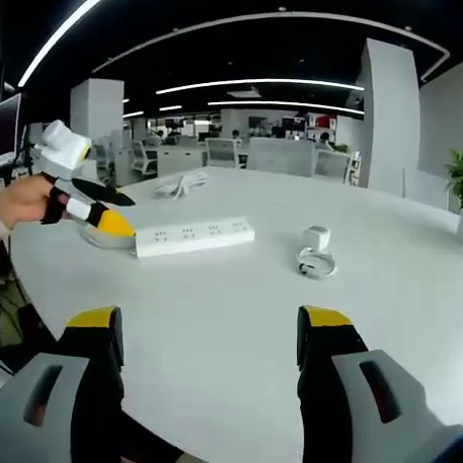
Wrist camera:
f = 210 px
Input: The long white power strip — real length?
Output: 199 mm
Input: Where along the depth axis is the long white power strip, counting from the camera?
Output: 335 mm
